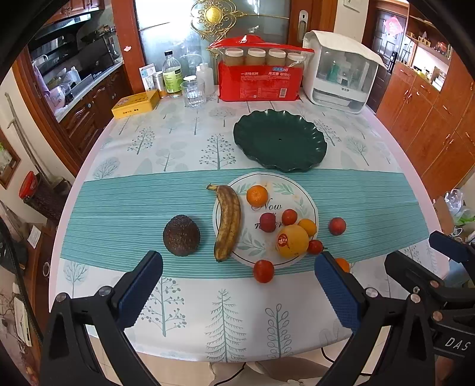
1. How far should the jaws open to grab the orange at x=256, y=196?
0.039 m
